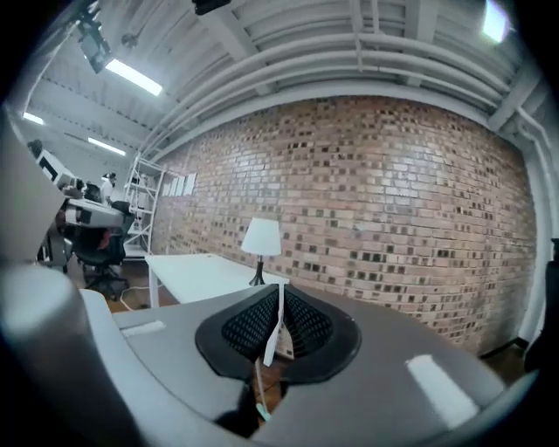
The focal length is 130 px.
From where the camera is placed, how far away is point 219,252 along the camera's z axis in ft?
3.698

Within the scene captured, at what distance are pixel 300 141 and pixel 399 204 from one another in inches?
33.80

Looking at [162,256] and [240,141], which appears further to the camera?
[240,141]

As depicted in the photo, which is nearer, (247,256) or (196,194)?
(247,256)

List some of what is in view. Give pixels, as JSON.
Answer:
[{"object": "broom", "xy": [260, 384]}]

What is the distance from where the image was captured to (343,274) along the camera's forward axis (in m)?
0.731

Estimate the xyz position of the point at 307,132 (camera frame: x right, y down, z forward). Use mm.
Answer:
(214, -732, 968)

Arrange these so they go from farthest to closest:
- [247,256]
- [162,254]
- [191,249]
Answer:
1. [162,254]
2. [191,249]
3. [247,256]

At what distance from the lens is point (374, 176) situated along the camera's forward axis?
736mm

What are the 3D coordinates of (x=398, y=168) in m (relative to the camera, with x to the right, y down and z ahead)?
(0.792, -0.348, 0.674)

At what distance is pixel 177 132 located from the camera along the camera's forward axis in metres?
2.018

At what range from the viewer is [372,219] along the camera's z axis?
713mm

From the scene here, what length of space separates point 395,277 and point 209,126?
2.712m

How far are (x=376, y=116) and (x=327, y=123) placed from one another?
1.387ft

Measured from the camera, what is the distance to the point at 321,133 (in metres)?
0.917

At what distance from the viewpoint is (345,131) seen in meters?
0.845

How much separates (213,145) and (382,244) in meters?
2.005

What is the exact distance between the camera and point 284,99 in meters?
1.123
